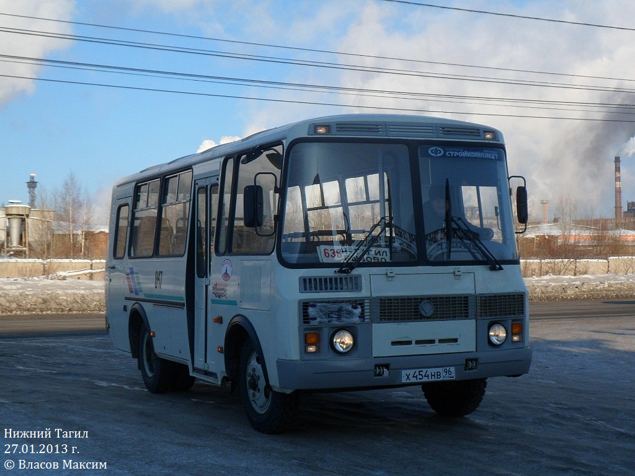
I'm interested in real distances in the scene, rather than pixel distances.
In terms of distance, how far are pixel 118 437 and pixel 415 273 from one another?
123 inches

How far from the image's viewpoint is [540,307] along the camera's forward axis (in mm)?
29516

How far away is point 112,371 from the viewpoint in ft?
42.7

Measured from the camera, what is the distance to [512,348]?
782cm

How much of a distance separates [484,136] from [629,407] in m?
3.53

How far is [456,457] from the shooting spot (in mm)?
6762

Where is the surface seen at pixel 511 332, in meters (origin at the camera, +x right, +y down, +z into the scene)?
(1.84, 0.90, 7.85)

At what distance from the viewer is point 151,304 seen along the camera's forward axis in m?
11.0

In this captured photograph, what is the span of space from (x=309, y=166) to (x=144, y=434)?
297 centimetres

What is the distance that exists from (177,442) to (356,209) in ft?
8.74

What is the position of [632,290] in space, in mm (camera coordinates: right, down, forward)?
(15002, 2523, 39438)

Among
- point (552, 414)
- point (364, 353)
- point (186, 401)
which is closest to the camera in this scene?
point (364, 353)

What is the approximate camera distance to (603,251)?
6831cm

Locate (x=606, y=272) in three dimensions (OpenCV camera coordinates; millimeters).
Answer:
(18954, 2255, 54312)

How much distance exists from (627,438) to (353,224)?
317cm

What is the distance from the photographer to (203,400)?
411 inches

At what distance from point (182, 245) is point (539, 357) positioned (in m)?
7.13

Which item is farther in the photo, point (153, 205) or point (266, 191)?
point (153, 205)

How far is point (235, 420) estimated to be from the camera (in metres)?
8.74

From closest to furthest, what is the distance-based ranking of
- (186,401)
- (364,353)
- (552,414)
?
(364,353) → (552,414) → (186,401)

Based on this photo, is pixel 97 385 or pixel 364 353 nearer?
pixel 364 353

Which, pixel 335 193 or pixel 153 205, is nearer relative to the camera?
pixel 335 193

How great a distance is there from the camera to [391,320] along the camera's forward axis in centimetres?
742
